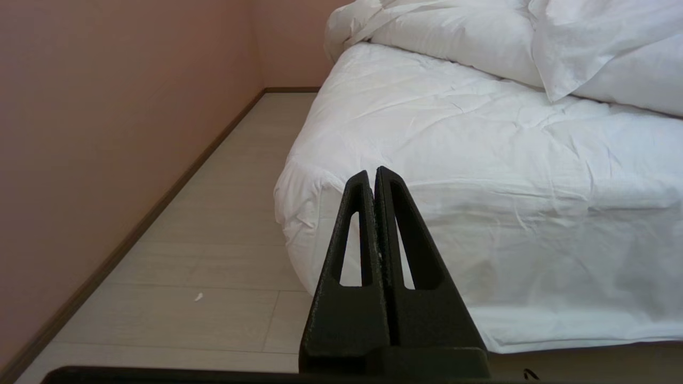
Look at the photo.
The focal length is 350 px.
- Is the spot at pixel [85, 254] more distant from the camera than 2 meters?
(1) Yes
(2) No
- (2)
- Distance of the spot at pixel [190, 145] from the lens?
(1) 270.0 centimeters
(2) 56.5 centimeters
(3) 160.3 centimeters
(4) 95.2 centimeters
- (3)
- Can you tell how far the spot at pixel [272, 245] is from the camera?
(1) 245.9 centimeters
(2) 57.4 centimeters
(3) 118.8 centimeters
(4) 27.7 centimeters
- (3)
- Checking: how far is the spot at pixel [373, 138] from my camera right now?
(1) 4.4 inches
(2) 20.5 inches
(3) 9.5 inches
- (2)
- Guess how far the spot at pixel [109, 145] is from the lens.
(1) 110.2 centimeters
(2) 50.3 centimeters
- (1)
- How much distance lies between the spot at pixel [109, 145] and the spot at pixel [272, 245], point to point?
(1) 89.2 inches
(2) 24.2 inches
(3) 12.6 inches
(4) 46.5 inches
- (2)
